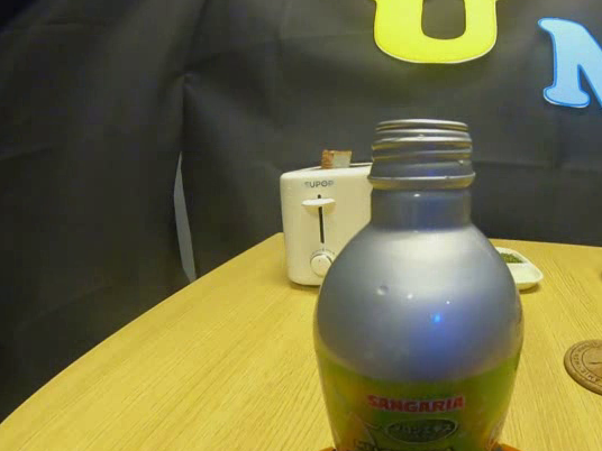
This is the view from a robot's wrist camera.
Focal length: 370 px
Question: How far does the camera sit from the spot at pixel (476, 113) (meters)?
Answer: About 0.689 m.

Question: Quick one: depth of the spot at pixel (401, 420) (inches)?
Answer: About 3.1 in.

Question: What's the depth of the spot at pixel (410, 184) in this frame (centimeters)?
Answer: About 8.7 cm.

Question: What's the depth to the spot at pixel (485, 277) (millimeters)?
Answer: About 81 mm.

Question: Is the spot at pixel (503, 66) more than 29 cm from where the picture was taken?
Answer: Yes.

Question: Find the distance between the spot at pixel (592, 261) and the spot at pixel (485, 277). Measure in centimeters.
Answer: About 55.9 cm.

